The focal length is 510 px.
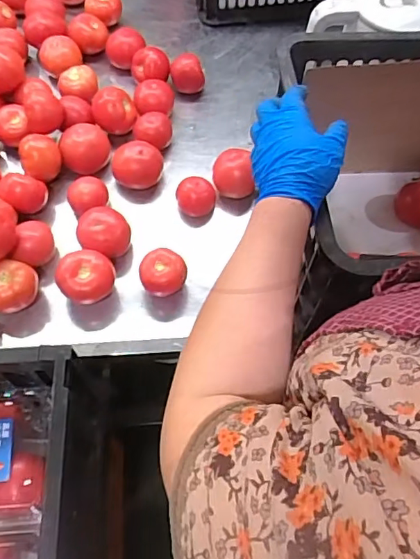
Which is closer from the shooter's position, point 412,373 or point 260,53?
point 412,373

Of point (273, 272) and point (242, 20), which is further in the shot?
point (242, 20)

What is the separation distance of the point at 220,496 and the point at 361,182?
656 mm

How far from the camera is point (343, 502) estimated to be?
0.611 feet

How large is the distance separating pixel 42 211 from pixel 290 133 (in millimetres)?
480

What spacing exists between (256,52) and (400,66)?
1.447 feet

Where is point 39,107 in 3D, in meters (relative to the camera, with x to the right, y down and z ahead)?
(-0.267, -0.271, 0.779)

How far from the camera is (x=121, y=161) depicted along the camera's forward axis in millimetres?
789

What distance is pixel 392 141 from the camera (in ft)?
2.379

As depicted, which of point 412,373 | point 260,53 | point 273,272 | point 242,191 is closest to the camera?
point 412,373

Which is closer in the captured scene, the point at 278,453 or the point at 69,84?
the point at 278,453

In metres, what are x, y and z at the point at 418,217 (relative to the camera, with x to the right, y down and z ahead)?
(0.314, -0.094, 0.763)

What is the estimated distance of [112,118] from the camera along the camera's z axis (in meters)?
0.832

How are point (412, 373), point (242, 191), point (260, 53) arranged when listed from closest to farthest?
1. point (412, 373)
2. point (242, 191)
3. point (260, 53)

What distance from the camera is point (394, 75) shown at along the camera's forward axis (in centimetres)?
60.7

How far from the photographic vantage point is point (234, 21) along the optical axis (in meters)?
0.986

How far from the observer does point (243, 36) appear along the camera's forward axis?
98.5 centimetres

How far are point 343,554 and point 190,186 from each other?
0.654 m

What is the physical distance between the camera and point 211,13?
97.1 cm

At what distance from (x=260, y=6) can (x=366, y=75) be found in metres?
0.480

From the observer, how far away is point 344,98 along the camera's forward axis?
0.634 meters

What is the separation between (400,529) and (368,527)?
14 millimetres

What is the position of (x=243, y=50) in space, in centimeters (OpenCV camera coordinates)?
(6.6, -45.3, 97.3)
